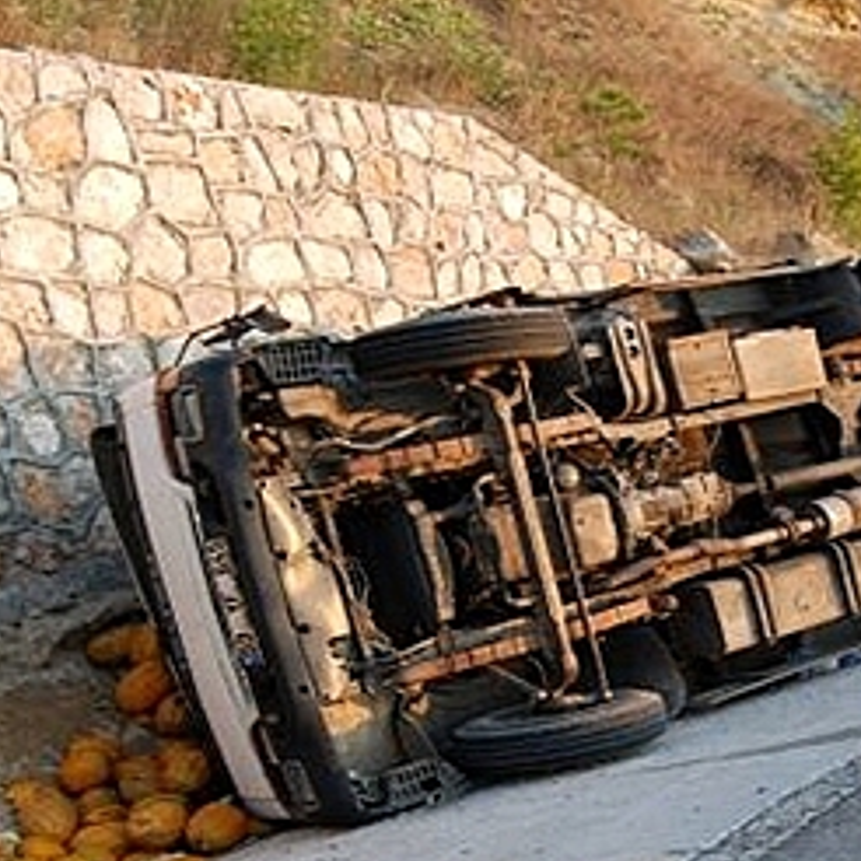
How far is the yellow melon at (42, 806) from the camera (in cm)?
674.6
